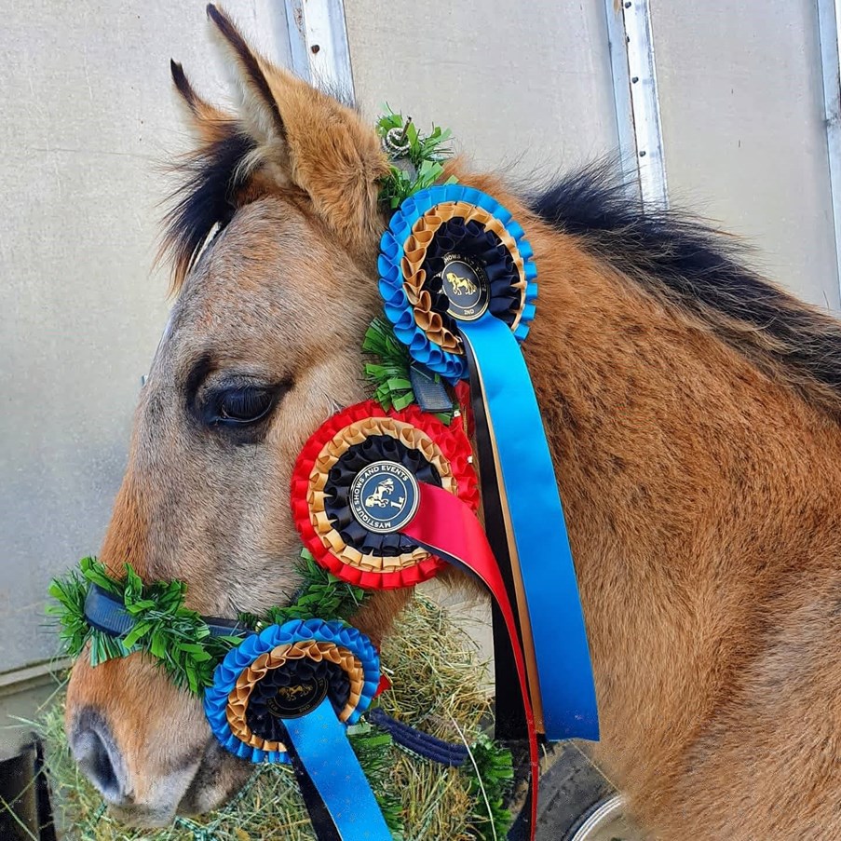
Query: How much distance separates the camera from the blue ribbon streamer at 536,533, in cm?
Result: 61.4 centimetres
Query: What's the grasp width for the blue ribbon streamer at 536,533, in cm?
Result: 3.0 centimetres
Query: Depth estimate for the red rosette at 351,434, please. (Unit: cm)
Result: 62.0 centimetres
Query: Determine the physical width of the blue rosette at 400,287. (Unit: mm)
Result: 116 millimetres
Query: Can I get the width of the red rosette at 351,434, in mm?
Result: 115 millimetres
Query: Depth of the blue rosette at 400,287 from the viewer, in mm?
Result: 617 millimetres
